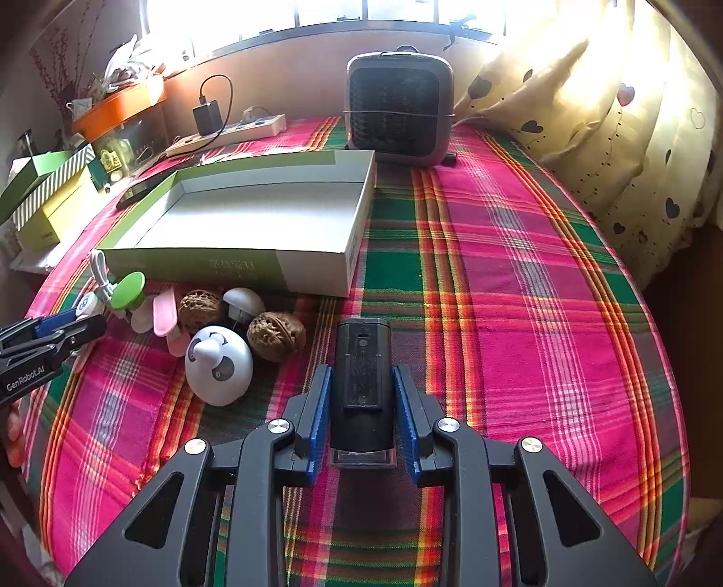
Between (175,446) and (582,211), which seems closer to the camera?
(175,446)

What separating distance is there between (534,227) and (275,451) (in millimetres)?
259

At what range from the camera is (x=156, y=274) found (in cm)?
17.9

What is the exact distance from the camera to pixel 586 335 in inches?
5.49

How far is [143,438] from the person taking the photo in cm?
10.8

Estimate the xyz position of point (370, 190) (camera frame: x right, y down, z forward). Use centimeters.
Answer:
(0.9, -9.1, 21.3)

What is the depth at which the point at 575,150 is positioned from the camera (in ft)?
1.095

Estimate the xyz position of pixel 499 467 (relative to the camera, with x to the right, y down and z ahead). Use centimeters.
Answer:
(3.9, 4.6, 6.1)

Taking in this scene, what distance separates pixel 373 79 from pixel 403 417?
0.965 feet

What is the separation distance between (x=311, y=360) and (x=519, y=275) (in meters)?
0.151

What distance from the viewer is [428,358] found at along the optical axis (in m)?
0.140

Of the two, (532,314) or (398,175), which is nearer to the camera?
(532,314)

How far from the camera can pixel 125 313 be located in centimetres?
15.5

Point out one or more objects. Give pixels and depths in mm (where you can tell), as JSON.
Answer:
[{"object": "white panda toy", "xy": [219, 366], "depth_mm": 118}, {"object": "grey heater", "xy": [400, 109], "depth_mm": 230}, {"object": "heart-print curtain", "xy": [610, 136]}]

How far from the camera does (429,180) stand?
0.844 ft

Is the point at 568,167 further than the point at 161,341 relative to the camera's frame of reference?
Yes

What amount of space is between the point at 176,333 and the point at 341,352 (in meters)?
0.106

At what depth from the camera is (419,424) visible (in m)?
0.076
